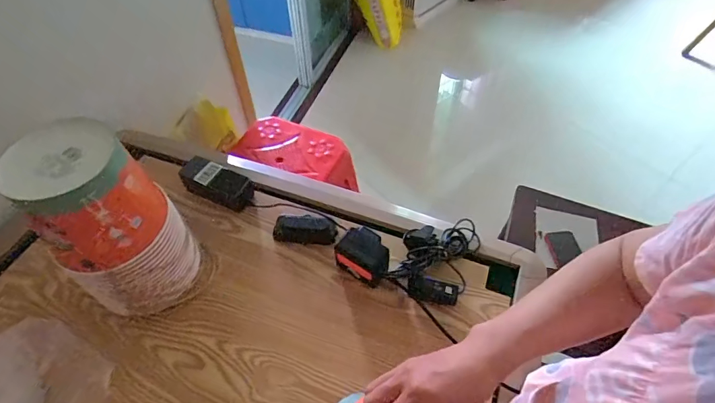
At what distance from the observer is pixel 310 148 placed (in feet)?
3.555

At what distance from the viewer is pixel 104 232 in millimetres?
499

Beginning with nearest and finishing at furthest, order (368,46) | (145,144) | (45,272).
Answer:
(45,272), (145,144), (368,46)

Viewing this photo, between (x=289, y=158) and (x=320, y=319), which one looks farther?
(x=289, y=158)

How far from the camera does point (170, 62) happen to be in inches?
53.43

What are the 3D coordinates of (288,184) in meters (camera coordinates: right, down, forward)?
(-0.132, -0.033, 0.806)

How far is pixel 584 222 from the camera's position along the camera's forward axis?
1.097 metres

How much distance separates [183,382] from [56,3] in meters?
1.228

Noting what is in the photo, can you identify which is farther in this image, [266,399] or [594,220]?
[594,220]

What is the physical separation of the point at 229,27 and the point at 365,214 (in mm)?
884

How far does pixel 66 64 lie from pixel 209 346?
3.839ft

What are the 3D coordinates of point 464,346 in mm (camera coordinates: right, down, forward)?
(100, 135, 392)

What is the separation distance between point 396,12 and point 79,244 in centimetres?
193.2

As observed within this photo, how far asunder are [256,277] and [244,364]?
138mm

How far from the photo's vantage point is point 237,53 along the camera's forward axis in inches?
54.21

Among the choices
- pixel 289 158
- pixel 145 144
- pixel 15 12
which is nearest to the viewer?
pixel 145 144

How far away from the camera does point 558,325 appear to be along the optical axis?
0.402 m

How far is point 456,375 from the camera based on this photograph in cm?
36.3

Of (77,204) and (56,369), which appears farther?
(56,369)

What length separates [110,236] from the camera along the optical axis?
50.6cm

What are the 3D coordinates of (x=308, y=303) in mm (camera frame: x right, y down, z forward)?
(-76, 160, 659)

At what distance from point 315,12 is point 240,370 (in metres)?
1.676

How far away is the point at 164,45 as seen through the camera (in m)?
1.325
